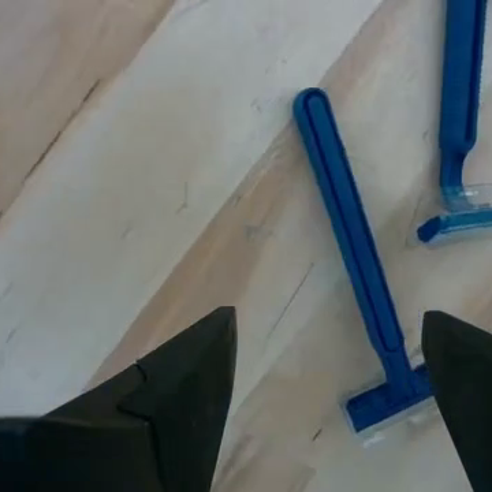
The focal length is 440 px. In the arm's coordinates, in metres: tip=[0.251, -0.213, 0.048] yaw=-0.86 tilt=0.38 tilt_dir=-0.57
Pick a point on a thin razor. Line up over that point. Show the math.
Thin razor: pixel (358, 286)
Going straight down, the gripper lands at: (278, 281)
Offset right in the picture ≈ 0.023 m
Offset up in the picture ≈ -0.001 m
Picture right, in the arm's axes = (cos(yaw), sin(yaw)) = (cos(-0.86), sin(-0.86)) = (0.652, -0.758)
Picture up, in the arm's axes = (-sin(yaw), cos(yaw)) = (0.758, 0.652)
Move = offset right × picture right + offset up × picture up = 0.023 × (0.652, -0.758) + (-0.001) × (0.758, 0.652) = (0.014, -0.018) m
Goal = tip + move = (0.251, -0.213) + (0.014, -0.018) = (0.265, -0.231) m
Length of the move = √(0.014² + (-0.018)²) = 0.023 m
Lined up before moving (within 0.02 m)? 0.023 ≥ 0.02, so no
